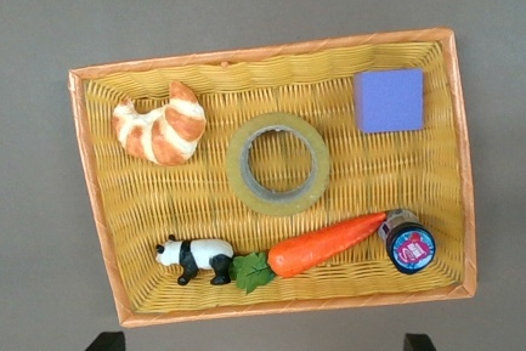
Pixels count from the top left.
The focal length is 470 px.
Not the length, the width: how wide is the tape? Use a full sentence.
=> The tape is approximately 109 millimeters in width.
Find the depth of the tray. Use a full sentence.
=> Looking through the camera, the tray is about 507 millimeters away.
I'm wondering how far the tray seen at (290,306) is from the tape seen at (236,166). Use a full sentence.
=> The distance separating the tape and the tray is roughly 161 millimeters.
